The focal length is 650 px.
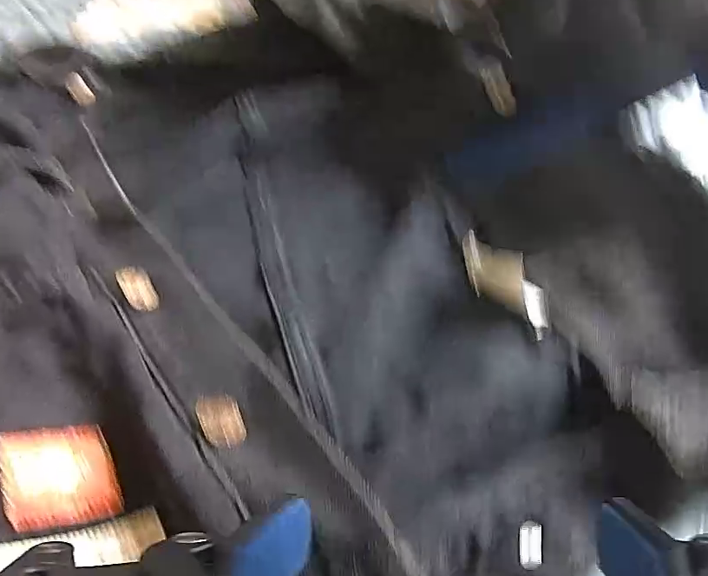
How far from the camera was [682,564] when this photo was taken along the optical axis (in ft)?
0.293

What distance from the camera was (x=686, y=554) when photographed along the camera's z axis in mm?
91

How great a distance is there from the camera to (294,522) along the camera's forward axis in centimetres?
12.7

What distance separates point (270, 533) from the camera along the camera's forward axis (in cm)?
11.4
